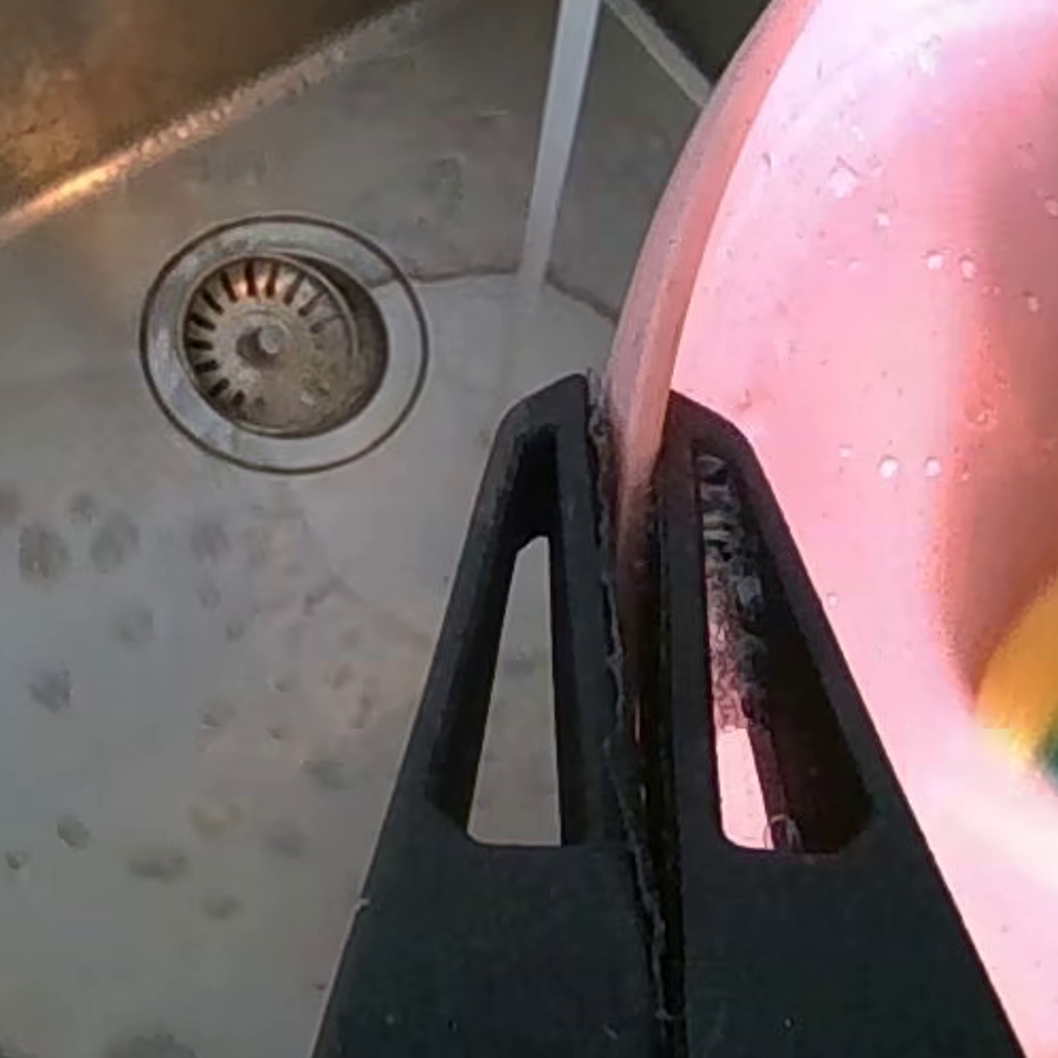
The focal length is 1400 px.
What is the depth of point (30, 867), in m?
0.491
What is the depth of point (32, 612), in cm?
52.5
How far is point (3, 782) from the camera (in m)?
0.501
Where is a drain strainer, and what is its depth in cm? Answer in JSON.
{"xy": [281, 306], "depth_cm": 58.7}
